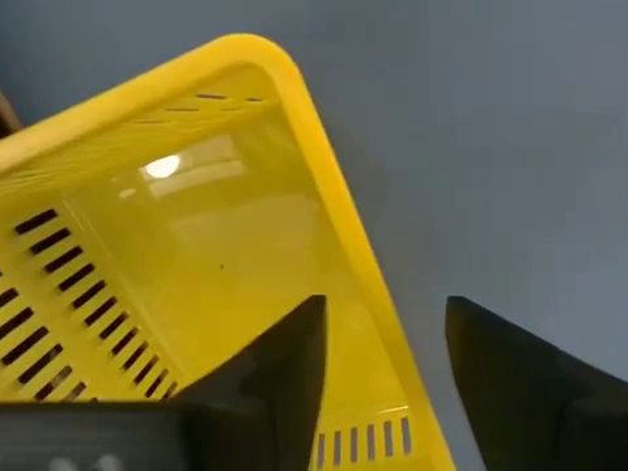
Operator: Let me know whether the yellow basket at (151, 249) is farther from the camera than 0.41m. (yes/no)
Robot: no
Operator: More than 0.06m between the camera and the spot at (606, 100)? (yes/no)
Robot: yes
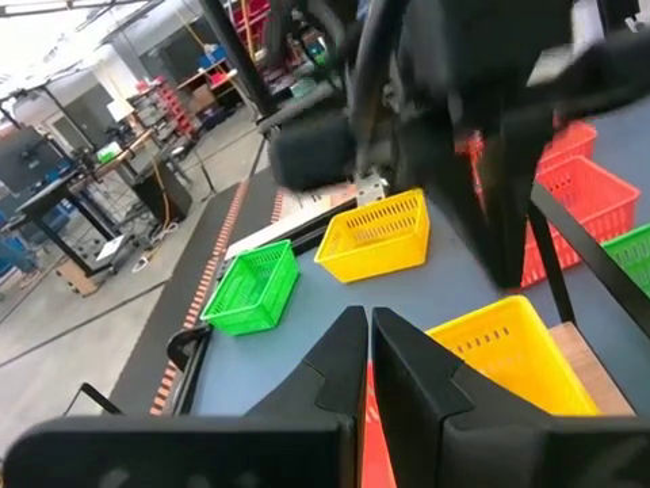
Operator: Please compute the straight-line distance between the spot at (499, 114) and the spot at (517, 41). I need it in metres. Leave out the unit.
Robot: 0.048
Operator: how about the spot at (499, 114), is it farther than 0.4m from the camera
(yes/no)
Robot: no
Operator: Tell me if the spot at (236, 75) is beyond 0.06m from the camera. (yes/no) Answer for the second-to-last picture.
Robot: yes
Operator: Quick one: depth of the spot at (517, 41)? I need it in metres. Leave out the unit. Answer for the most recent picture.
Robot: 0.148
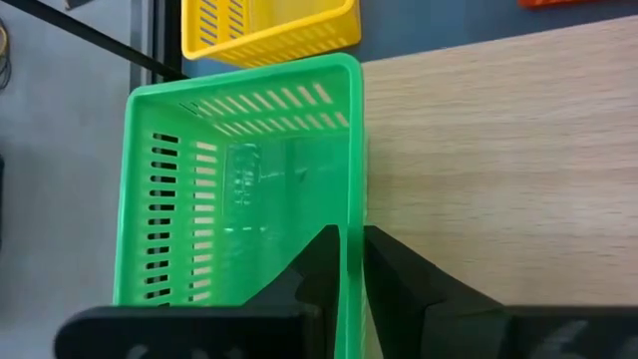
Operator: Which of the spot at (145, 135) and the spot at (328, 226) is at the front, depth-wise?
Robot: spot at (328, 226)
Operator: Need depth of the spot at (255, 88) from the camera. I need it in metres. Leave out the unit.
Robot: 0.137
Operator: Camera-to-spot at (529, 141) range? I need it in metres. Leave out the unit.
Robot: 0.153
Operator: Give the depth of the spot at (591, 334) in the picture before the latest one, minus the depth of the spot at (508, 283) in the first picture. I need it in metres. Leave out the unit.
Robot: 0.196
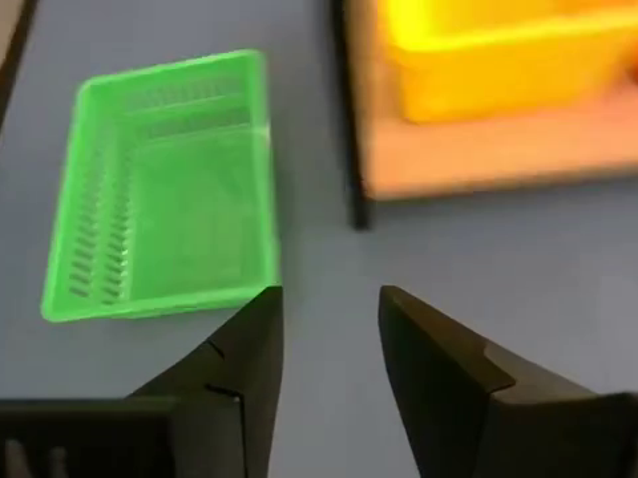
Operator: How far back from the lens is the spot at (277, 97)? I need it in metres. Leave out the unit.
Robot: 0.298
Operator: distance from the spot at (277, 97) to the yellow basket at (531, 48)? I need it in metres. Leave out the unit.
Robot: 0.163
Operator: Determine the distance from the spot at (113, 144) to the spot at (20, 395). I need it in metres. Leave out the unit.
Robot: 0.161
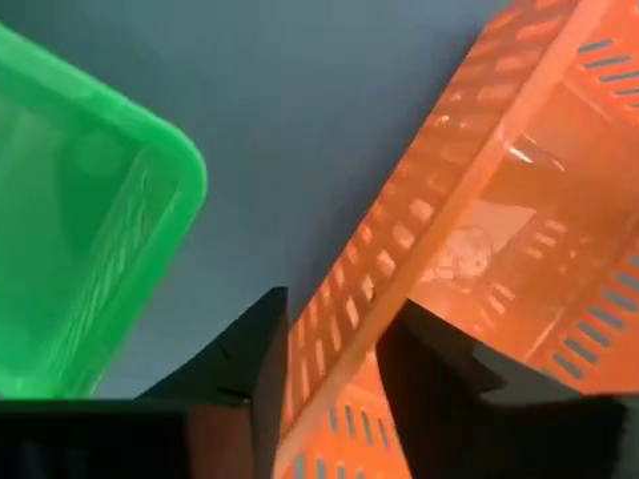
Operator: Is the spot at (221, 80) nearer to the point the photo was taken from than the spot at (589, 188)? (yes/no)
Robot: yes
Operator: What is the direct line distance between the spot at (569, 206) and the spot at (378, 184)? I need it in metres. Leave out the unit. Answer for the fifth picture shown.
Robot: 0.062
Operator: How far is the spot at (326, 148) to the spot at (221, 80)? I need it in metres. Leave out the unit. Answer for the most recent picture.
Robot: 0.032
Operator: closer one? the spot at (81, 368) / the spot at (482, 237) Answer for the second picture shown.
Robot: spot at (482, 237)
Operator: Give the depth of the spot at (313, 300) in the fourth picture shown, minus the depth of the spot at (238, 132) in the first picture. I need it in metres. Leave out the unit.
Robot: 0.079
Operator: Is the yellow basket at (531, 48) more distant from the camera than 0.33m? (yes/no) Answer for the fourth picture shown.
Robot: no
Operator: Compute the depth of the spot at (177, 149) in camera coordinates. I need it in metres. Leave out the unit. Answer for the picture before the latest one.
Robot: 0.287
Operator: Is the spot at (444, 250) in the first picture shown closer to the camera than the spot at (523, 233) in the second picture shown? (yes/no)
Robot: yes
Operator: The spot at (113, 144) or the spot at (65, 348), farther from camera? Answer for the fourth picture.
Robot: spot at (113, 144)
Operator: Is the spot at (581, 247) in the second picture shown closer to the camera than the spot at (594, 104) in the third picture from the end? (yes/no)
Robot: no
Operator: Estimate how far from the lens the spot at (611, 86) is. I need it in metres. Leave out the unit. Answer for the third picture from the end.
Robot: 0.142
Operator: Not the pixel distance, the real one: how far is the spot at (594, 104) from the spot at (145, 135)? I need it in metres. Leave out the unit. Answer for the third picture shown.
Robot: 0.208
